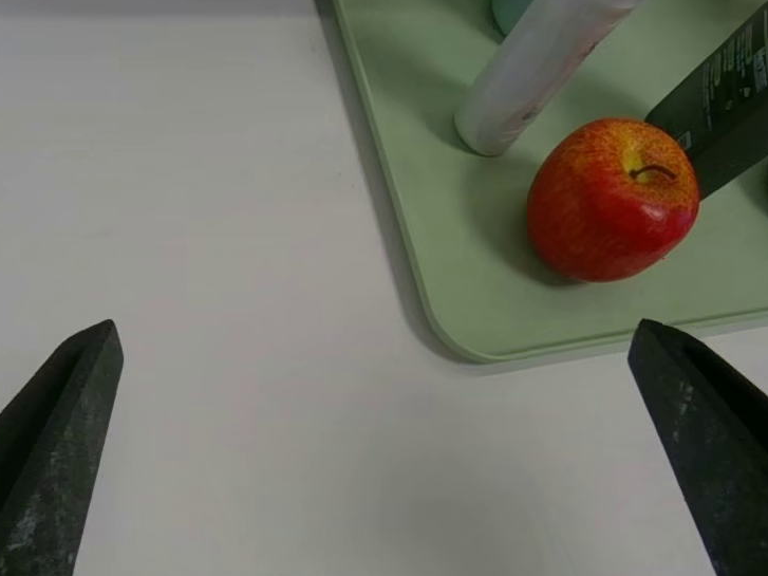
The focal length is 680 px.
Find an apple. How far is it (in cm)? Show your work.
Position in the image: (613, 200)
Endpoints: (556, 147), (663, 255)
Size in pixels = √((663 - 556)² + (255 - 147)²) = 152 px
Actual size ≈ 7.4 cm
Distance = focal length × actual size / size in pixels = 680 × 7.4 / 152 = 33.1 cm
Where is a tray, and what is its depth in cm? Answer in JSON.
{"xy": [744, 271], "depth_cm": 41.2}
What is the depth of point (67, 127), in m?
0.33
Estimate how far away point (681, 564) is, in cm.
34.1
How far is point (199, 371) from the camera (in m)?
0.31
